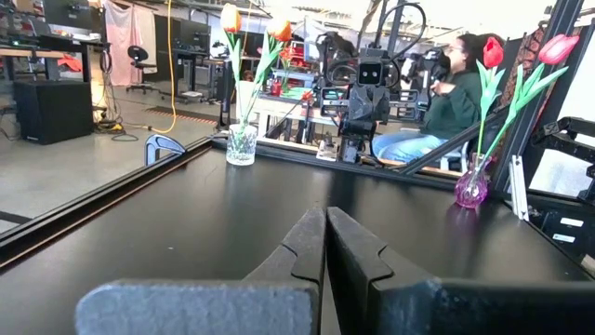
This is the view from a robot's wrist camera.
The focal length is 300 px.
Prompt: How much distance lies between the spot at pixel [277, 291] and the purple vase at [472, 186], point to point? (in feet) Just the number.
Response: 2.3

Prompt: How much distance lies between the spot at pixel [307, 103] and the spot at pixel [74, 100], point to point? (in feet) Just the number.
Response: 9.4

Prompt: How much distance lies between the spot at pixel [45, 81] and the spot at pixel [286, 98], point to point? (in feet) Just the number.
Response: 9.1

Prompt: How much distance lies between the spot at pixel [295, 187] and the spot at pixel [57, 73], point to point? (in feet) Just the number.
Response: 12.7

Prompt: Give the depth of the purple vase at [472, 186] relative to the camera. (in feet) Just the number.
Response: 2.0

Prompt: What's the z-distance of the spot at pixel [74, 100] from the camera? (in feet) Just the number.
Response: 10.6

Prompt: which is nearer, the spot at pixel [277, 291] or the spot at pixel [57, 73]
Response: spot at pixel [277, 291]

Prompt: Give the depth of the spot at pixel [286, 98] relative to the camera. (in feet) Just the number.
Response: 6.3

